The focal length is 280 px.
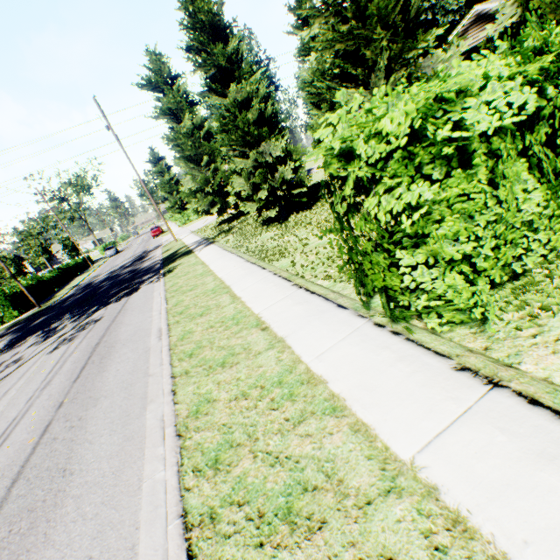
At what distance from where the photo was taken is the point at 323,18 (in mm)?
9758

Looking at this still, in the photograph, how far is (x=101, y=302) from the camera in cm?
1469

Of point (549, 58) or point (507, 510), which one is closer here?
point (507, 510)

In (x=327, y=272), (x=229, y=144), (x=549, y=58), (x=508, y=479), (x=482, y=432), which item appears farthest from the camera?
(x=229, y=144)

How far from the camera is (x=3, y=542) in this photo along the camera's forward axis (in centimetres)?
342

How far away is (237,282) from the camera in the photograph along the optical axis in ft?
27.3

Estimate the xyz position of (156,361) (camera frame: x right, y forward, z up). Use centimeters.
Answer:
(-270, 611, -179)

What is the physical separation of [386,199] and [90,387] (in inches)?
280

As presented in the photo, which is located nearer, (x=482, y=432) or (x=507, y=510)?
(x=507, y=510)

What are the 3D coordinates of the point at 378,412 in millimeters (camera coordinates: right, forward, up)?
(999, 2842, -1345)

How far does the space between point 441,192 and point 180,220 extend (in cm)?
4478

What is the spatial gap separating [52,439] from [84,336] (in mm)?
6063

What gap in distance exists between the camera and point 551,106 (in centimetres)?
332

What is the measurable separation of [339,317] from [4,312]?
95.2 ft

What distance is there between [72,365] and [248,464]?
7609 mm

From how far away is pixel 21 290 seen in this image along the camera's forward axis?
24.9 m

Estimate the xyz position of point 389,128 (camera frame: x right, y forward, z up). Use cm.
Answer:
(95, 243, 132)

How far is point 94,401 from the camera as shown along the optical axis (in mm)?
5637

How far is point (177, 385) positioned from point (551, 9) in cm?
1495

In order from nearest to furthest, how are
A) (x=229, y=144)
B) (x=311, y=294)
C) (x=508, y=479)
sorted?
(x=508, y=479) → (x=311, y=294) → (x=229, y=144)

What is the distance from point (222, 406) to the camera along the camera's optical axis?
151 inches

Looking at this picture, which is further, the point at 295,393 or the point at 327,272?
the point at 327,272

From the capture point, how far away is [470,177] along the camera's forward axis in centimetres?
300
